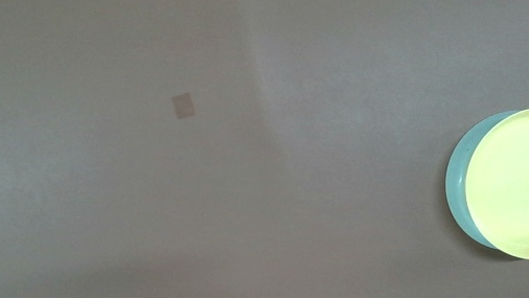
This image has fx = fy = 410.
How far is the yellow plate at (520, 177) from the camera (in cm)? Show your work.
True size ~ 18.1 cm
Opposite edges: (520, 112), (520, 256)
Apparent size = 256 - 112 = 144 px
Distance = focal length * true size / apparent size = 410 * 18.1 / 144 = 51.5 cm
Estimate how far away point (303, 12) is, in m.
0.507
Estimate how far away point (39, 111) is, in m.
0.523
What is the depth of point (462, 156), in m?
0.506
